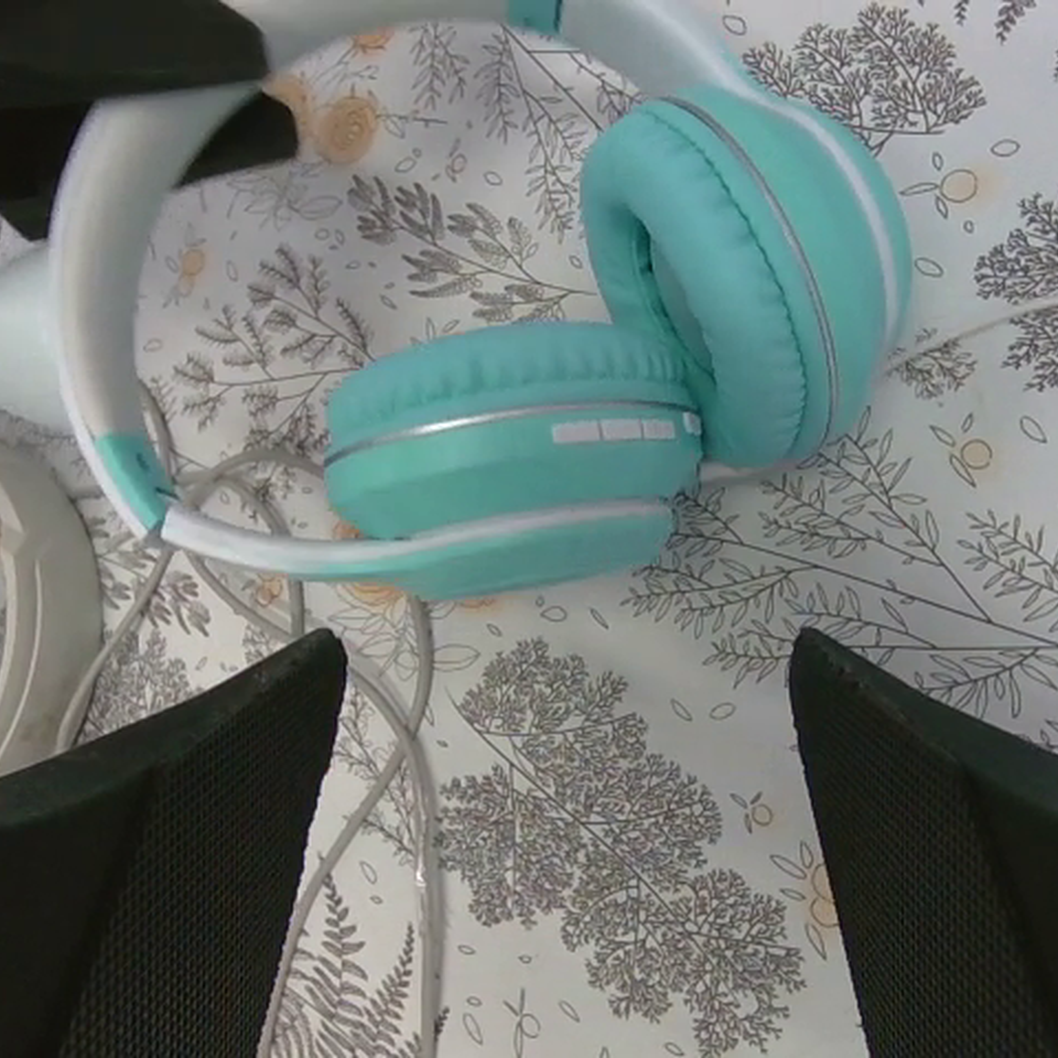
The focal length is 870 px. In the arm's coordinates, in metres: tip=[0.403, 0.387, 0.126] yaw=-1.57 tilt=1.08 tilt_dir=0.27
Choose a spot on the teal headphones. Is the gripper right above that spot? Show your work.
Teal headphones: at (505, 457)
Spot straight below the gripper: (738, 654)
Gap right in the picture ~ -0.016 m
Gap up in the picture ~ 0.037 m
Picture right, in the arm's axes = (cos(yaw), sin(yaw)) = (cos(-1.57), sin(-1.57)) = (0.001, -1.000)
Picture up, in the arm's axes = (-sin(yaw), cos(yaw)) = (1.000, 0.001)
Move = gap right * picture right + gap up * picture up = -0.016 * (0.001, -1.000) + 0.037 * (1.000, 0.001) = (0.037, 0.016) m
New position = tip + move = (0.403, 0.387) + (0.037, 0.016) = (0.440, 0.403) m
Length of the move = sqrt(0.037**2 + 0.016**2) = 0.040 m
Lined up (within 0.02 m)? 0.040 >= 0.02, so no
